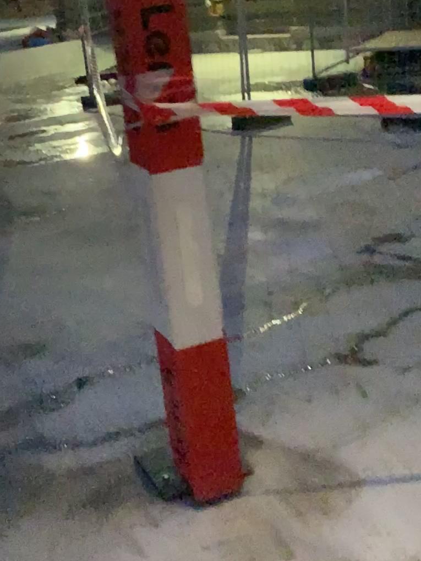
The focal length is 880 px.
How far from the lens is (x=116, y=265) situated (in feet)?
15.8

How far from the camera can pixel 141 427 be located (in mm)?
3118

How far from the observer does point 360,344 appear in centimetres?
367

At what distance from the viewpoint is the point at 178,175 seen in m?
2.24

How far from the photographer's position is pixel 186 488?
8.67 feet

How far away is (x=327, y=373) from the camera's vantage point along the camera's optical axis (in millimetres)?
3429

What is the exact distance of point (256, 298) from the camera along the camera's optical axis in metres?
4.29

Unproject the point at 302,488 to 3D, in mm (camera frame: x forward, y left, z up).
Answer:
(2657, -278, -631)

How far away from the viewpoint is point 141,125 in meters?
2.27

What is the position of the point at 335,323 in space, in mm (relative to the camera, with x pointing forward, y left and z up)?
(3903, -556, -192)

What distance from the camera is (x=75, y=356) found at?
12.3 ft

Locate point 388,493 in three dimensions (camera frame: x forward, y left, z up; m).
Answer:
(2.60, -0.53, -0.63)
